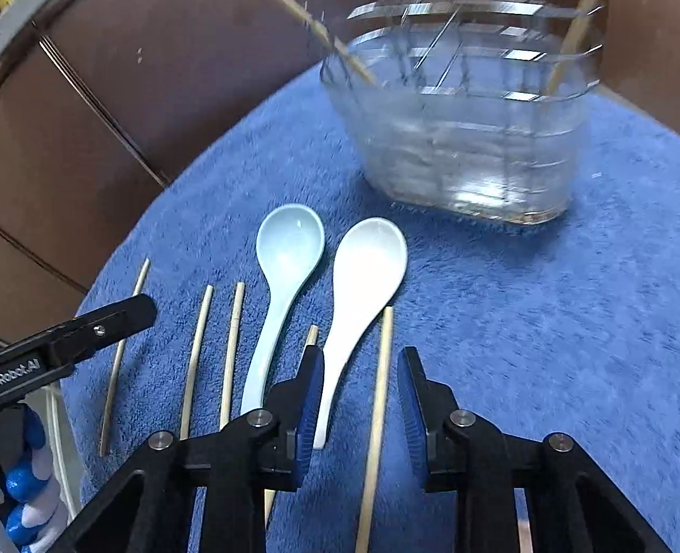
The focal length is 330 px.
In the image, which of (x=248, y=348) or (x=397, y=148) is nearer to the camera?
(x=397, y=148)

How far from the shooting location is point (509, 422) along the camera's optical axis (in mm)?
134

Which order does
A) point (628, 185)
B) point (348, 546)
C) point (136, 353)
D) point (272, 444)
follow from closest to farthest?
point (272, 444)
point (348, 546)
point (628, 185)
point (136, 353)

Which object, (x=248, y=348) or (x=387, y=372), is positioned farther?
(x=248, y=348)

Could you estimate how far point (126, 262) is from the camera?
0.297m

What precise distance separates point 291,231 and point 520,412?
167 mm

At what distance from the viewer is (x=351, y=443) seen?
15.8 centimetres

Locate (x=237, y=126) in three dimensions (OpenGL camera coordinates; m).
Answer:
(-0.121, 0.172, -0.339)

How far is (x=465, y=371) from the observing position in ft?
0.504

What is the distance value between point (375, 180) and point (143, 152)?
1.090 feet

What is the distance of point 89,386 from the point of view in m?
0.243

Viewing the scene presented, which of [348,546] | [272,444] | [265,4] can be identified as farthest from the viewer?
[265,4]

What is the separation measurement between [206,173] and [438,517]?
1.145 ft

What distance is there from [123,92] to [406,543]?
1.589ft

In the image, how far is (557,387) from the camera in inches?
5.19

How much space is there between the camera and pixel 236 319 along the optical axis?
21.2cm

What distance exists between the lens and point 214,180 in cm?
30.1

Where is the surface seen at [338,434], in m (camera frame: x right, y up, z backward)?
(-0.002, -0.085, -0.162)

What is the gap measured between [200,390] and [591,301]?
0.820ft

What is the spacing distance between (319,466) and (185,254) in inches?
8.02

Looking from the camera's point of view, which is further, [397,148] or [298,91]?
[298,91]

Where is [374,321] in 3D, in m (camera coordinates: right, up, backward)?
(0.019, -0.025, -0.184)

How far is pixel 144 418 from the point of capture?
0.206m
